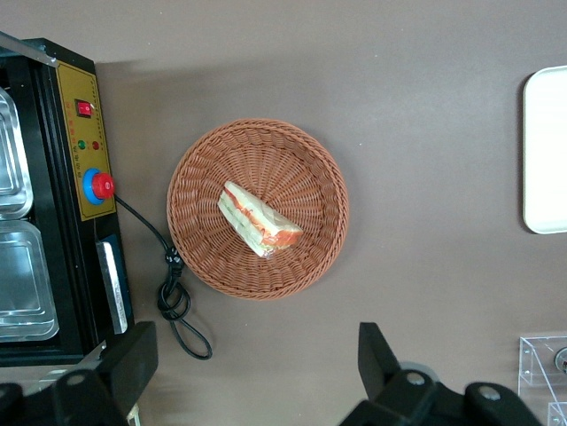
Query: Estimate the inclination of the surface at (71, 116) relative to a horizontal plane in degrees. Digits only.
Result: 88
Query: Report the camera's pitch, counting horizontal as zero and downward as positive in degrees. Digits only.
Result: 80
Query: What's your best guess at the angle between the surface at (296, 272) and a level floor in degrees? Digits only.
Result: 54
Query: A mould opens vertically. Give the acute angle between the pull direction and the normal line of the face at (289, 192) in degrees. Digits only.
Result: 1
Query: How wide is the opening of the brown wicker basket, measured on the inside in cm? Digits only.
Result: 27.2
